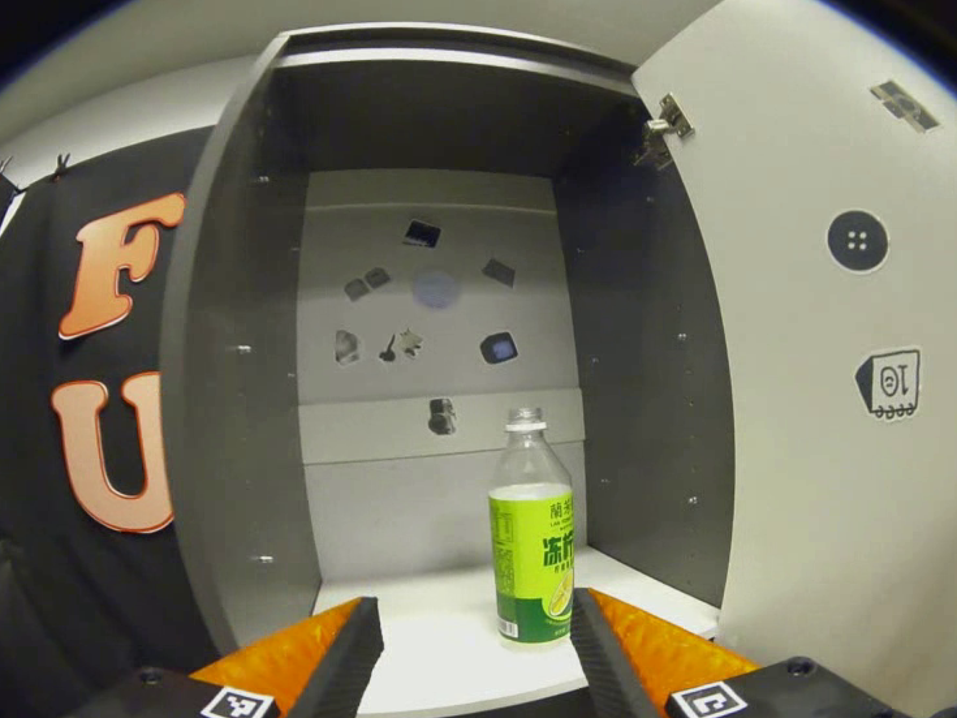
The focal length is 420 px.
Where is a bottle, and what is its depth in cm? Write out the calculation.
Location: (533, 537)
Endpoints: (490, 528), (575, 522)
Apparent span = sqrt((575 - 490)^2 + (528 - 522)^2) = 85 px
True span: about 6.1 cm
Depth = focal length * true span / apparent span = 420 * 6.1 / 85 = 30.1 cm
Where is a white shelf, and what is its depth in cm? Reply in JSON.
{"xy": [436, 669], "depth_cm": 25.8}
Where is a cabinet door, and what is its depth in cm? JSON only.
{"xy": [814, 368], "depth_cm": 18.8}
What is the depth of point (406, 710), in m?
0.201
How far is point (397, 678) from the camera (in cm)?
24.4
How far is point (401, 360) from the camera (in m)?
0.492
